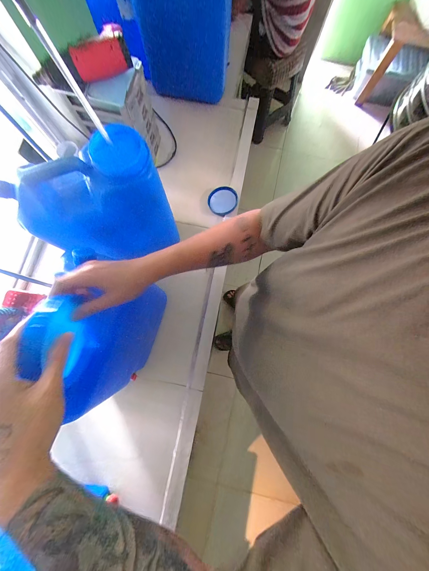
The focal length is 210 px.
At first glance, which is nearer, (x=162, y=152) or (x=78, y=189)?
(x=78, y=189)

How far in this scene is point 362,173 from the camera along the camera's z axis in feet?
0.695

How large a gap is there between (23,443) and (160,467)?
661 millimetres

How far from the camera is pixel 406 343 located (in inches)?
6.01

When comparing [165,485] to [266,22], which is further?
[266,22]

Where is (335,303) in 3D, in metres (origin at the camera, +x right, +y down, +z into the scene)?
(0.122, 0.019, 0.212)

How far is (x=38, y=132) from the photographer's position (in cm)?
75.3

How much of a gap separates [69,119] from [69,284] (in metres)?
0.766

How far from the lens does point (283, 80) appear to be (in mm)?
1703

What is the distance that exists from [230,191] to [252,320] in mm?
639

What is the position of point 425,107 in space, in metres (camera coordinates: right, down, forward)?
(1.377, -1.167, 1.378)

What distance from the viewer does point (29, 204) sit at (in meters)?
0.441

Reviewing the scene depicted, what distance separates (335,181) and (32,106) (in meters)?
0.990

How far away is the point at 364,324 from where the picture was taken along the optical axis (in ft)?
0.591

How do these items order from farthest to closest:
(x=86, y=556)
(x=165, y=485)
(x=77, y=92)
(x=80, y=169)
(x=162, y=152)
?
1. (x=162, y=152)
2. (x=165, y=485)
3. (x=80, y=169)
4. (x=77, y=92)
5. (x=86, y=556)

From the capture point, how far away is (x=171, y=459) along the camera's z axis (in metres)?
0.687

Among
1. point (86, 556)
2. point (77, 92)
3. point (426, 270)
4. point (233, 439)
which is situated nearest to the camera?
point (426, 270)

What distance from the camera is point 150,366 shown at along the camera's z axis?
0.766m

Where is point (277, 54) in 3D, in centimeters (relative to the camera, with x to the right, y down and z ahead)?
(46.5, -170.1, 154.7)

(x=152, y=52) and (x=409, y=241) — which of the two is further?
(x=152, y=52)

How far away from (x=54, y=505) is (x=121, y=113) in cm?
89.6

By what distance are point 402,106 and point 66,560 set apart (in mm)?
2481

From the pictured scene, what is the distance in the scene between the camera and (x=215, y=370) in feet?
4.464
